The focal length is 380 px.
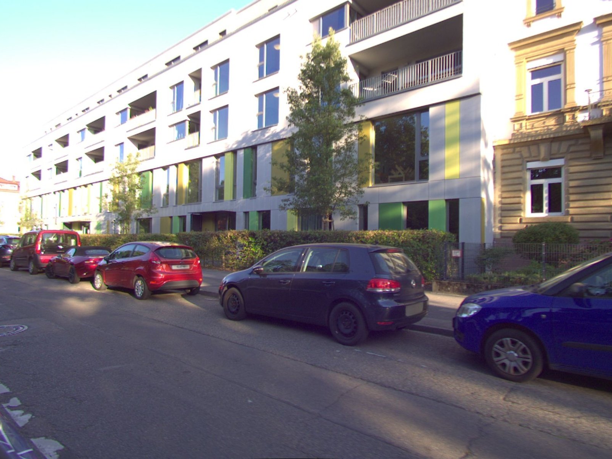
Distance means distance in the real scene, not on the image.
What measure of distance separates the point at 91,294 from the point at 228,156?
576 inches

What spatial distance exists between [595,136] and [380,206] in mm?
7696

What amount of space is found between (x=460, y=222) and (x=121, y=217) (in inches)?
897

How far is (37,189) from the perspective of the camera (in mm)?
48909

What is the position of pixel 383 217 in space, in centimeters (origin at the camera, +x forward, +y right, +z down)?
(1665, 334, -53)

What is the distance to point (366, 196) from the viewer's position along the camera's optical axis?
17.2 meters

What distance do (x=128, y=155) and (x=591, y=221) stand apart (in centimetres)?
2649

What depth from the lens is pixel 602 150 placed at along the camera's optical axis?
43.1 ft

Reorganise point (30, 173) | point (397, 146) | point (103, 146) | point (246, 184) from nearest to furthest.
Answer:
point (397, 146), point (246, 184), point (103, 146), point (30, 173)

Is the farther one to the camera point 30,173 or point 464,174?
point 30,173

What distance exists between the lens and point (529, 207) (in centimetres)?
1483

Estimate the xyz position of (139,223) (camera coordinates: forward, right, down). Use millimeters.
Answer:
(31869, -14098, -506)

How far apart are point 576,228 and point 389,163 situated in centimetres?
920

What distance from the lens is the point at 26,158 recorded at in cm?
5220

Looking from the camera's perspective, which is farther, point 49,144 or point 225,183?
point 49,144

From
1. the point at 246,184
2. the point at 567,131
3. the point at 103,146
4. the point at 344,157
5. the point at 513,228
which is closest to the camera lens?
the point at 567,131

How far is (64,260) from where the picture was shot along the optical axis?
13.2 meters

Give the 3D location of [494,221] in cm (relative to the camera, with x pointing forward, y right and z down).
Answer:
(1542, 753, -30)

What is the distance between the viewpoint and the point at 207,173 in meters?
25.1

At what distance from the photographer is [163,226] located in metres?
28.4

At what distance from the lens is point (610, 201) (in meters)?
13.1

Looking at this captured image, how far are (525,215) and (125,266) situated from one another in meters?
14.1

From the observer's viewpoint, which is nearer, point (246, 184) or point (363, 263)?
point (363, 263)
